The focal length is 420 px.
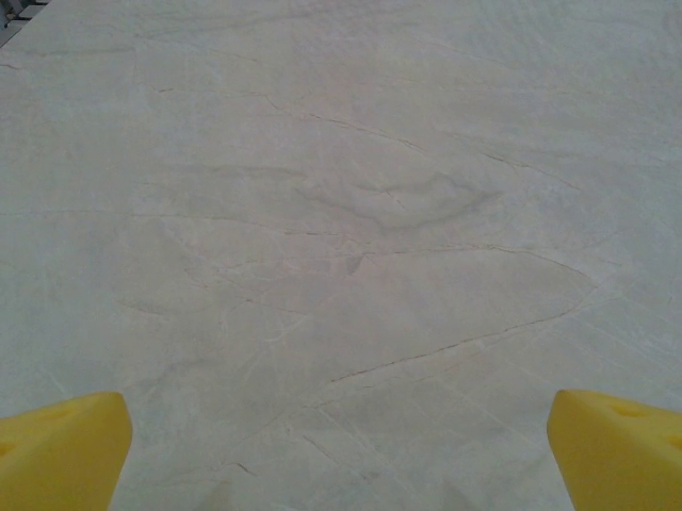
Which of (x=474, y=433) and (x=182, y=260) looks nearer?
(x=474, y=433)

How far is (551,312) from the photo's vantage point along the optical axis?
16.7 centimetres

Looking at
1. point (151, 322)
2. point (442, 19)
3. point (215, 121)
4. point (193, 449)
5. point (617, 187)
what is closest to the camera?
point (193, 449)

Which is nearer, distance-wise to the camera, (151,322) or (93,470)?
(93,470)

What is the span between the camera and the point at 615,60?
0.944 ft

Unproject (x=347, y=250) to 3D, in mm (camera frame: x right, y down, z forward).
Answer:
(6, -3, 186)

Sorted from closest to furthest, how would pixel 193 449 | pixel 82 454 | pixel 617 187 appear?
1. pixel 82 454
2. pixel 193 449
3. pixel 617 187

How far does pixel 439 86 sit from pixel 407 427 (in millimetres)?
213

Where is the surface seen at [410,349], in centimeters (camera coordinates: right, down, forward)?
(2.9, 3.5, 15.7)

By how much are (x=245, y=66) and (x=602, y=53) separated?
0.251m

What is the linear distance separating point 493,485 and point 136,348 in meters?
0.133

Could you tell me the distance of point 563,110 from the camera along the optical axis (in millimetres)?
251

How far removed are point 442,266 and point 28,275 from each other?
0.179 meters

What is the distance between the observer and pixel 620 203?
203 mm

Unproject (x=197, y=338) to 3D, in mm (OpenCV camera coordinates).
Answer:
(-53, 31, 161)

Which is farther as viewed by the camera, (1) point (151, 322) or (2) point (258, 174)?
(2) point (258, 174)

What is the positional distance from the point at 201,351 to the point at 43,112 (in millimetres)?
199

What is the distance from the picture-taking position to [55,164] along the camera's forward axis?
0.221 meters

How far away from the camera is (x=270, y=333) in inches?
6.36

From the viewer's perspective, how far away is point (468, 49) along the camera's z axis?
296 millimetres

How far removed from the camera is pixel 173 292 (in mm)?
173

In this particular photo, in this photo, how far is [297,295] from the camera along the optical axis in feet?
0.565
